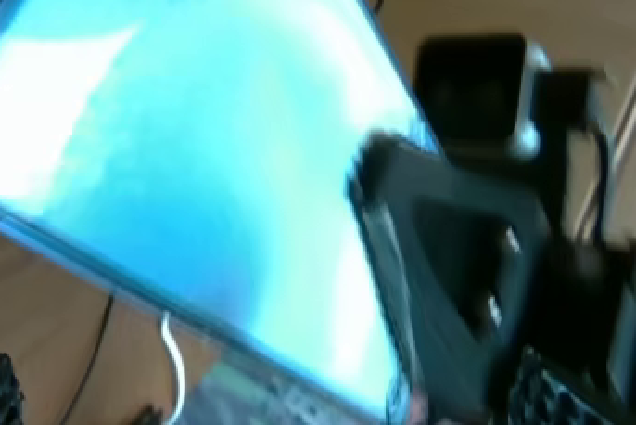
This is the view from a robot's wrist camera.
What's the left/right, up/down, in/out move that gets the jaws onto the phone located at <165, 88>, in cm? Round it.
1 centimeter left, 5 centimeters up, 1 centimeter forward.
